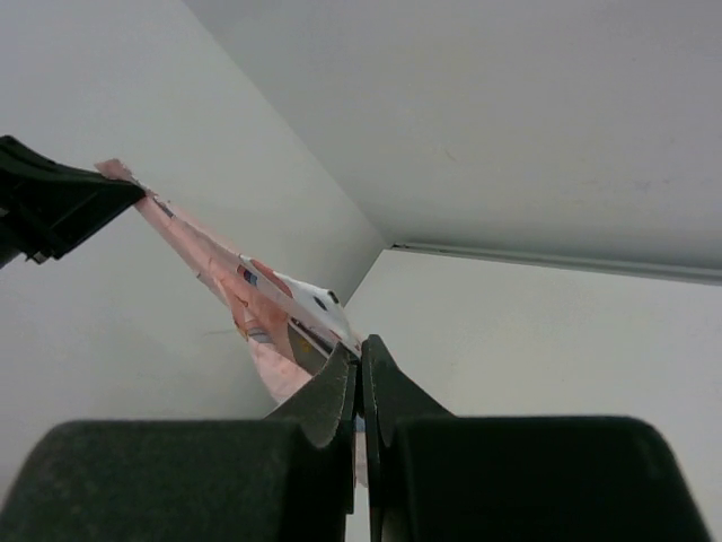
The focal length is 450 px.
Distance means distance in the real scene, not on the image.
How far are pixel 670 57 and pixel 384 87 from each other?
38.6 centimetres

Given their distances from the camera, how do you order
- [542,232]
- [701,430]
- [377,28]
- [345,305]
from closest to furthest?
[701,430]
[377,28]
[542,232]
[345,305]

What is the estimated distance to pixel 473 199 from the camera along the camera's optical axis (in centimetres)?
80.2

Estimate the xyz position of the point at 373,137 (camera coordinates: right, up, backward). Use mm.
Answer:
(14, 252, -816)

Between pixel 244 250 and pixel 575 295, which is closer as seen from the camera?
pixel 575 295

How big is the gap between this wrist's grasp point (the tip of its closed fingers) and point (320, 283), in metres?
0.898

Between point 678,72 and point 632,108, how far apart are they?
0.060 meters

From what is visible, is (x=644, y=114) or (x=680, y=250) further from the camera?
(x=680, y=250)

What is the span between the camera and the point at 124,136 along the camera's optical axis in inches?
29.07

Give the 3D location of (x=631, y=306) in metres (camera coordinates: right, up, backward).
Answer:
(0.370, -0.045, -0.614)

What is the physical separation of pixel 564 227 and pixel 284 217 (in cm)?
55.5

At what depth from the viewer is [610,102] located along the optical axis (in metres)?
0.506

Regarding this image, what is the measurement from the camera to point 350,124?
82.7 centimetres

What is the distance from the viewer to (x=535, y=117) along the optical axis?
1.915 feet

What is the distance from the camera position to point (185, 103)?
797 millimetres

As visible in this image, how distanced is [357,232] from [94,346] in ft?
1.981

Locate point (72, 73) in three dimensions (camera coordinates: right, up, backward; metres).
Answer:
(-0.456, 0.311, -0.681)

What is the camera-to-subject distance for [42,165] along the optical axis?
1.217ft

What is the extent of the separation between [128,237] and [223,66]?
0.367 metres

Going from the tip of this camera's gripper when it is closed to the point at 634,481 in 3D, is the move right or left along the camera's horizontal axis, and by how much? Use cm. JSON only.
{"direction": "right", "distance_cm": 2.1}

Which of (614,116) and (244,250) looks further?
(244,250)

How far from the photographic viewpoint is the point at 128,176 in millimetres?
374

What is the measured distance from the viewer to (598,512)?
30mm

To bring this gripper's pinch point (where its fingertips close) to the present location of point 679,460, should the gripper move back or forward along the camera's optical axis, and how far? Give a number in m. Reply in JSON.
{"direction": "forward", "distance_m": 0.323}

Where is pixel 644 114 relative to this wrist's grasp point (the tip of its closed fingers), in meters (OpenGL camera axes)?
(0.317, 0.204, -0.348)

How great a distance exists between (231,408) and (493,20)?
84.0 centimetres

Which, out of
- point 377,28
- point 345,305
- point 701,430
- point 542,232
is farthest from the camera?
point 345,305
